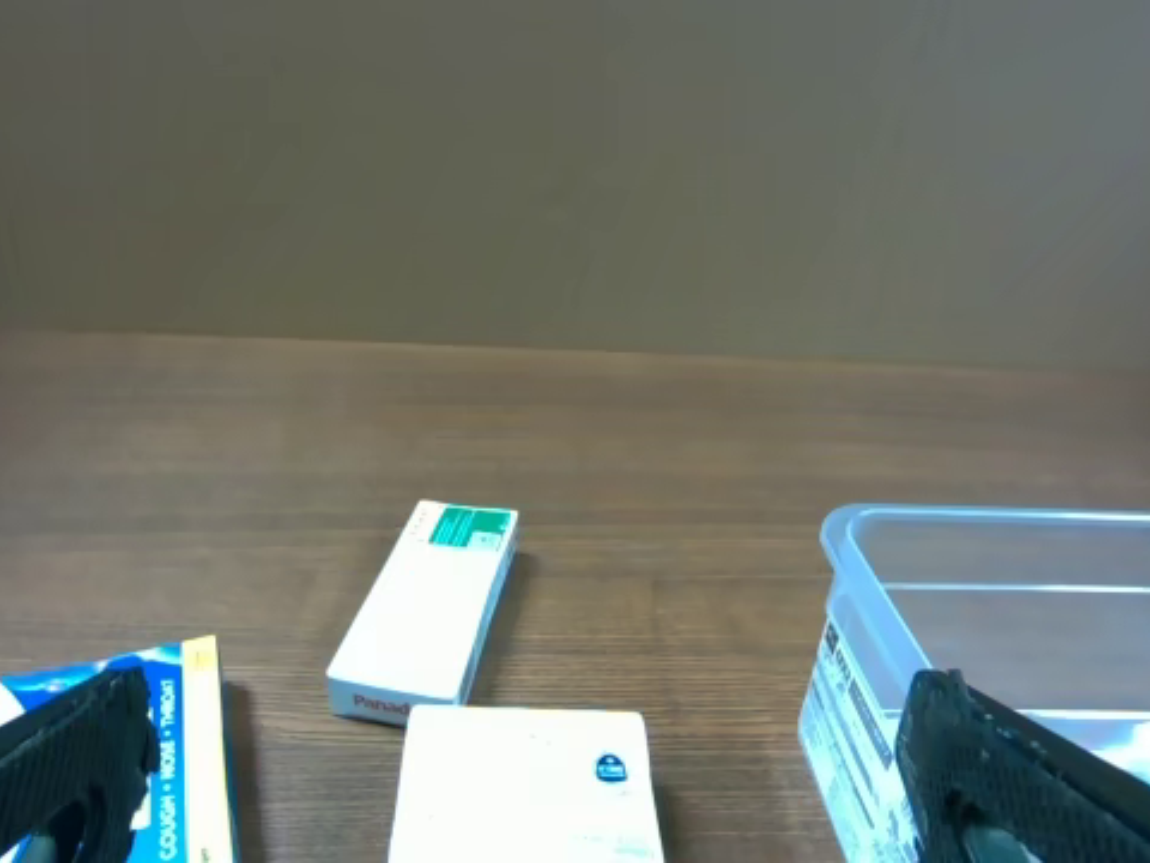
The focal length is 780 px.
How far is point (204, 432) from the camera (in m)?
0.484
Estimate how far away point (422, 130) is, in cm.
53.9
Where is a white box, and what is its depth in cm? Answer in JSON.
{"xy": [410, 650], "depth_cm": 30.1}
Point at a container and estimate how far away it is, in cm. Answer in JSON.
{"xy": [1108, 614], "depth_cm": 29.7}
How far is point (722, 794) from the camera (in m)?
0.281
